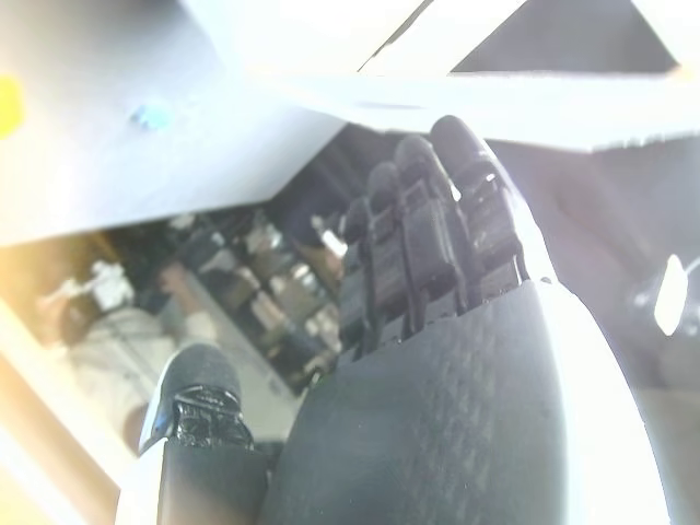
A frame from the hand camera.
### How far is pixel (x=44, y=77) from where the picture was taken, in cm? Digits only.
24

### How far is pixel (x=83, y=19) from where the picture was taken, in cm? Digits only.
22

### How far is pixel (x=14, y=44) from where the picture was taken, in cm? Digits only.
21

### How far is pixel (x=50, y=81) from where the picture was taken, in cm? Digits only.
24

